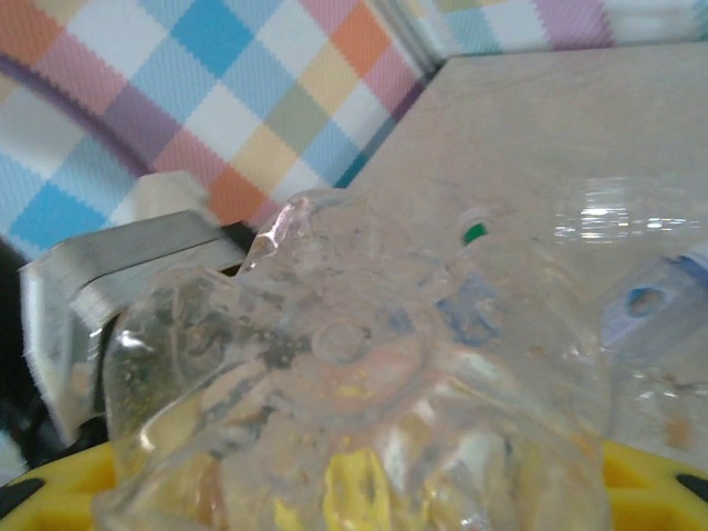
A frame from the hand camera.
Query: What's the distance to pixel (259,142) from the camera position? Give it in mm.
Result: The depth is 704 mm.
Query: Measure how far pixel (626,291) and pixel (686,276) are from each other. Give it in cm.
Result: Estimated: 5.3 cm.
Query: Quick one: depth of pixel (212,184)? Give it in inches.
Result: 27.2 in, roughly.
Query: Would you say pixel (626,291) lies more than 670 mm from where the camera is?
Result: no
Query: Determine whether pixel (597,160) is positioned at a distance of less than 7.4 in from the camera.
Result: no
